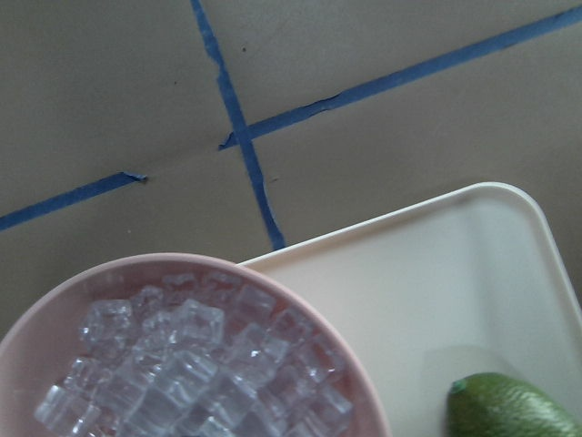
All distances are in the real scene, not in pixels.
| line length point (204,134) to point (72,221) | 11.6 centimeters |
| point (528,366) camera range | 27.2 centimeters |
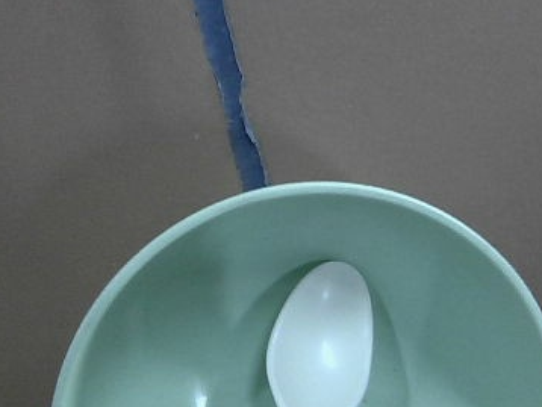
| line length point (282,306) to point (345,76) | 7.8 centimeters |
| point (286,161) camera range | 23.2 centimeters |
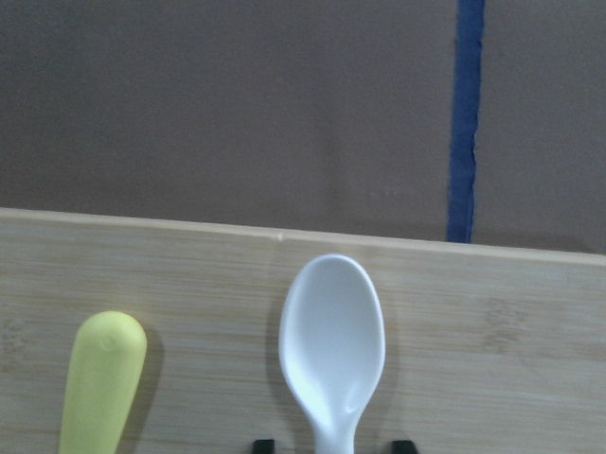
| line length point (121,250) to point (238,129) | 5.7 centimeters |
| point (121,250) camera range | 14.3 centimeters |
